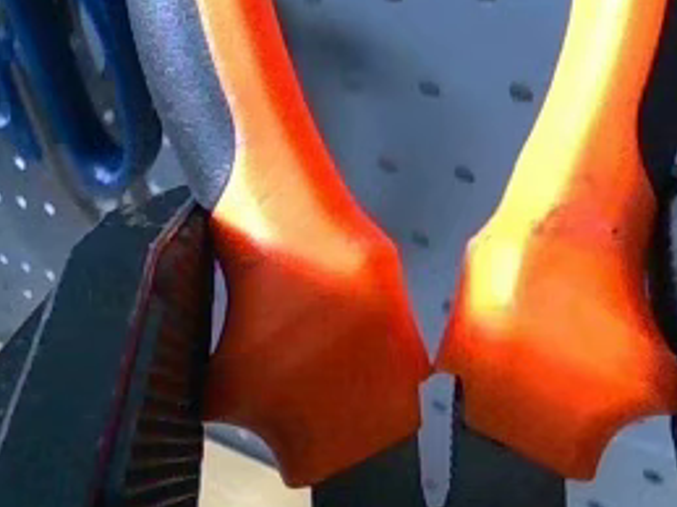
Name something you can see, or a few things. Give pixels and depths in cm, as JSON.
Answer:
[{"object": "orange-and-black pliers", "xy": [301, 275], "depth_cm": 8.6}]

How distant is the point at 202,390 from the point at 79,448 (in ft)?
0.08

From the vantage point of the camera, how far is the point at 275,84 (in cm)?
8.7

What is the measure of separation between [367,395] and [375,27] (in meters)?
0.17

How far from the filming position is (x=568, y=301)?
0.280ft

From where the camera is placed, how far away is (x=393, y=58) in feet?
0.81

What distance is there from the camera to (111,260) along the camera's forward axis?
7.8 centimetres

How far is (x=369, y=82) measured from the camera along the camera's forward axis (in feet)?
0.85

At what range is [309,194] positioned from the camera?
8.6cm

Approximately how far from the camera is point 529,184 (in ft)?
0.29

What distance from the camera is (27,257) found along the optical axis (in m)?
0.49

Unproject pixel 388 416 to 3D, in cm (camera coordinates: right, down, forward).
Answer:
(0.4, 1.3, 8.9)

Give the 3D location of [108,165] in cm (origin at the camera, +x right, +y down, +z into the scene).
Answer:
(-5.7, -2.2, 25.4)
